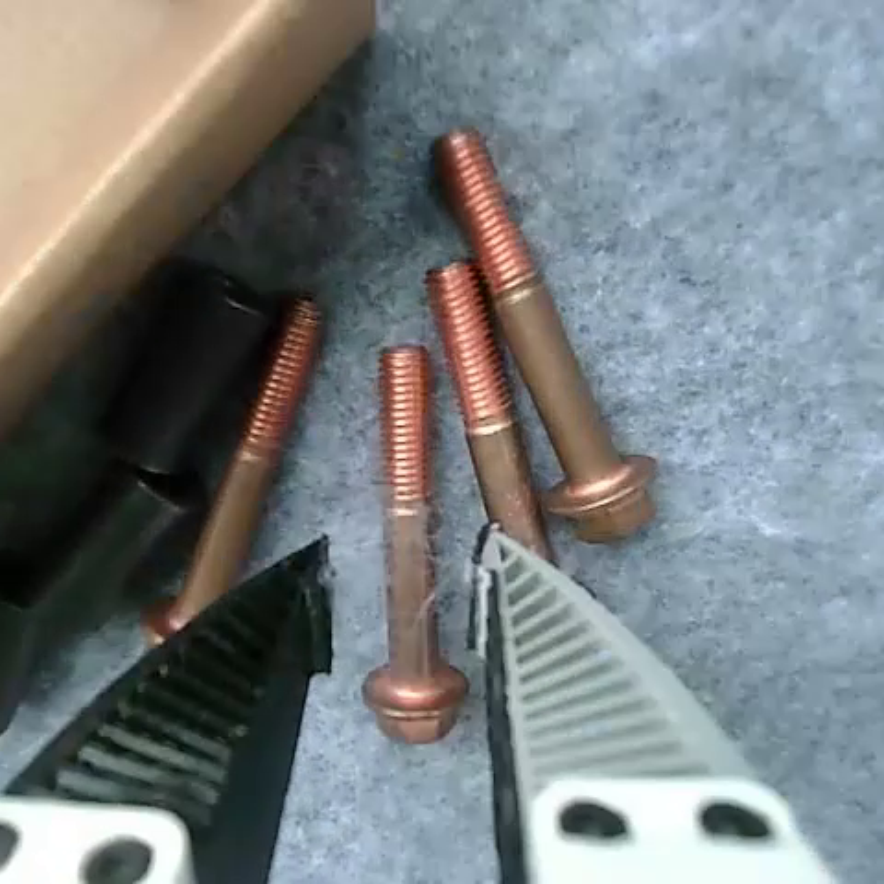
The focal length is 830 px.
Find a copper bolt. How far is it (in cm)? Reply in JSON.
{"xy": [415, 695], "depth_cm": 15.4}
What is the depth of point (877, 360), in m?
0.146
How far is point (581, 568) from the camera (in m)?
0.160
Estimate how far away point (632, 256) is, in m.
0.144
